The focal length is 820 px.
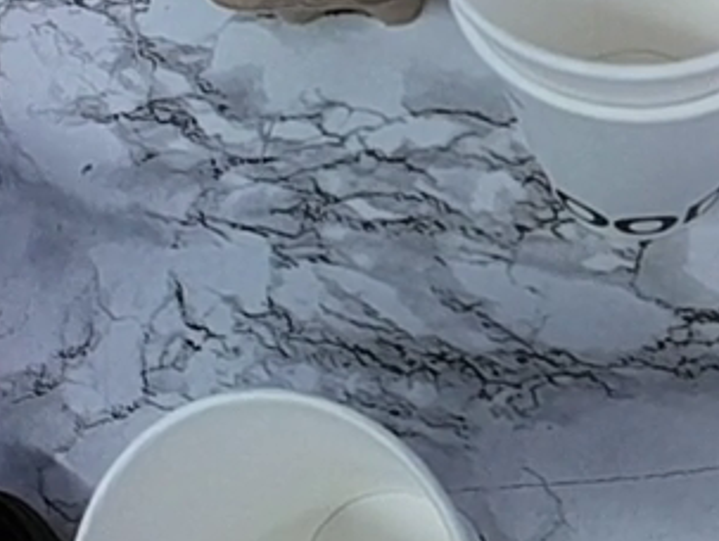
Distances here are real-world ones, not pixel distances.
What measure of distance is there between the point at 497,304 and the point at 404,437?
53mm

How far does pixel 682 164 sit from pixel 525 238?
90mm

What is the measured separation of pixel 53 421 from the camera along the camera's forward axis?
304 millimetres

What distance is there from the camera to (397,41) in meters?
0.312

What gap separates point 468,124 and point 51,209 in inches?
7.15

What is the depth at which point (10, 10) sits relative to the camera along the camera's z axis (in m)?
0.394

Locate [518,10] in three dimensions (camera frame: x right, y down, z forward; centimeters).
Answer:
(3.9, -6.5, 19.4)

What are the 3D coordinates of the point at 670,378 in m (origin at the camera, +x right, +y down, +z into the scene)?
(0.096, 0.035, 0.242)

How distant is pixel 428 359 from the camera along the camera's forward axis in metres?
0.268

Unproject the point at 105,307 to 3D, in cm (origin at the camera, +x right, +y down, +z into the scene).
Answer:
(-10.0, 1.5, 31.3)

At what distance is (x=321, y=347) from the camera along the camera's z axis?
0.920 feet

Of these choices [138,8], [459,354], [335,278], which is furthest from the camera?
[138,8]

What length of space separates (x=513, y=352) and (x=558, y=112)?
11.1 centimetres

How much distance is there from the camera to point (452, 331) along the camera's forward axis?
0.881 feet

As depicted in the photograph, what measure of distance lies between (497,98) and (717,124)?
0.437 ft

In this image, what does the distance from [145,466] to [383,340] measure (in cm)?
12.1

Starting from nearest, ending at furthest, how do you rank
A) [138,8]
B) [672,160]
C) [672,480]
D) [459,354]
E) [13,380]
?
1. [672,160]
2. [672,480]
3. [459,354]
4. [13,380]
5. [138,8]

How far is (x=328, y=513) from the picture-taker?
0.247m

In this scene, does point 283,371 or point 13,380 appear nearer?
point 283,371

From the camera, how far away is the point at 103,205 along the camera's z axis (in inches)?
12.97

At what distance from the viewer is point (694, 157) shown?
18.3 cm

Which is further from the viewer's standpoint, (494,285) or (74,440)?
(74,440)

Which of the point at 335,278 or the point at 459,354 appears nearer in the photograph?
the point at 459,354
